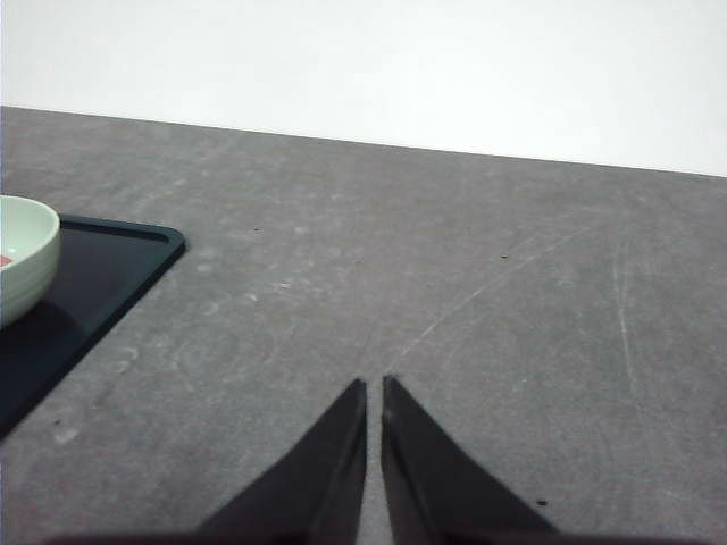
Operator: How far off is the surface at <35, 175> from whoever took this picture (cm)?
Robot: 53.7 centimetres
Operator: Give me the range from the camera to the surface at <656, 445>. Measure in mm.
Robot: 282 millimetres
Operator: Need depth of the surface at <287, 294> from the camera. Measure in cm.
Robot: 38.3 centimetres
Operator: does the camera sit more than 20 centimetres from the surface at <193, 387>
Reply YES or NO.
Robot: YES
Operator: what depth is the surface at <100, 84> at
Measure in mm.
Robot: 711 millimetres
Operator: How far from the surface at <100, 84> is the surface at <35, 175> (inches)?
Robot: 9.3 inches
